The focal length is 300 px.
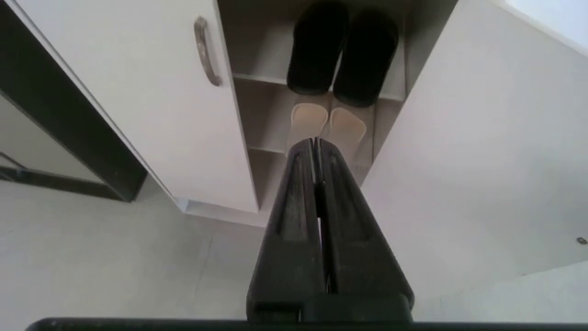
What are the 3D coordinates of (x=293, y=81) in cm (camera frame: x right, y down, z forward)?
(0.1, -15.1, 54.5)

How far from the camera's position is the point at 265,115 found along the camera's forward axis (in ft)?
2.219

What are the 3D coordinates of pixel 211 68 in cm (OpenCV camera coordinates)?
(-11.8, -14.0, 43.6)

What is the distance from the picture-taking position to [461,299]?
0.888m

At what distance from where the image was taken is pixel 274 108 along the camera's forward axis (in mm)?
681

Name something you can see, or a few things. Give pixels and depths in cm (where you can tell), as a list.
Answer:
- black slippers [366, 57]: 51.9 cm
- cream slippers [326, 122]

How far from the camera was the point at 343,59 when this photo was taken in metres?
0.528

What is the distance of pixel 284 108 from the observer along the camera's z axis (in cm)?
68.1

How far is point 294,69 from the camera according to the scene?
54.9 cm

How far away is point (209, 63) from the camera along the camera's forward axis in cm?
42.6

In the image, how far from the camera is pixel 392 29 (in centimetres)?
53.3
